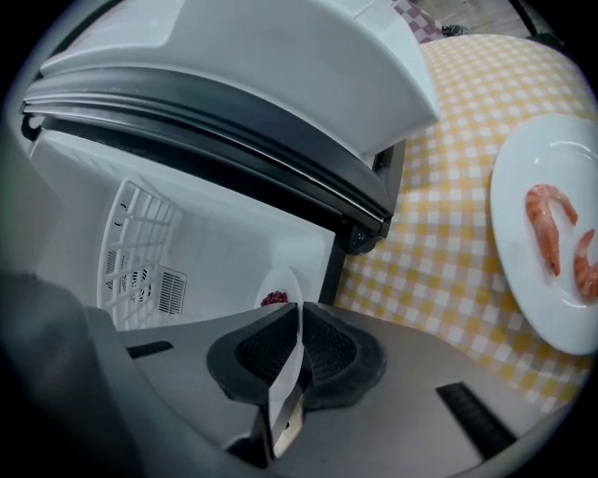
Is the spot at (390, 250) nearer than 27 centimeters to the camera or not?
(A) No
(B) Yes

(B)

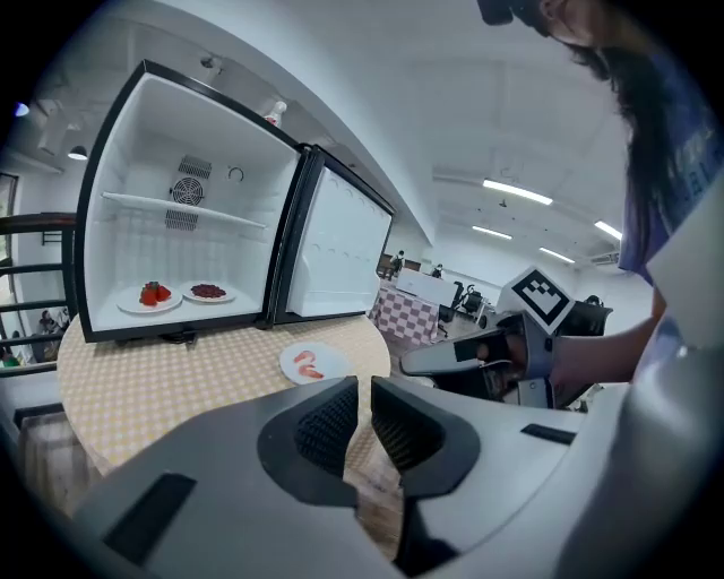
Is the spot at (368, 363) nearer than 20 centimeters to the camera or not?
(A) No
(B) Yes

(A)

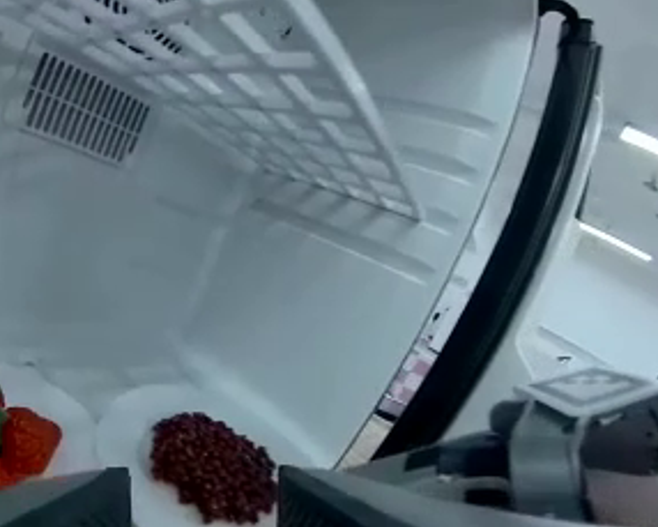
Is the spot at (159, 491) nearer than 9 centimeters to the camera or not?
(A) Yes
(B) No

(B)

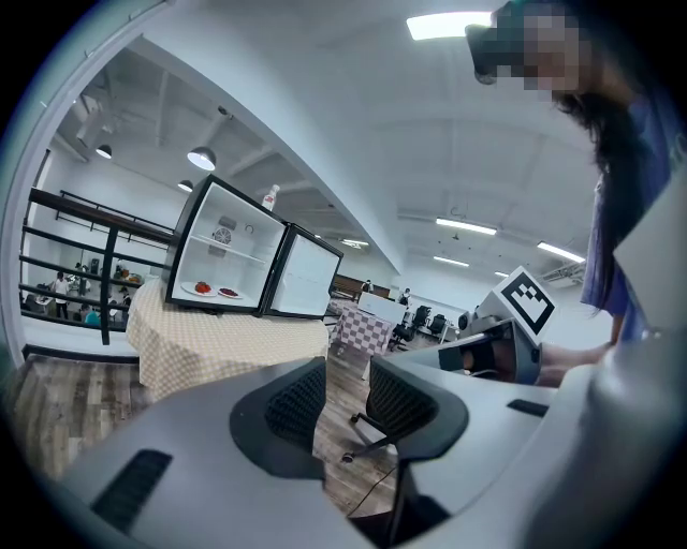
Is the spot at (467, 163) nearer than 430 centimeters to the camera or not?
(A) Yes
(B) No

(A)

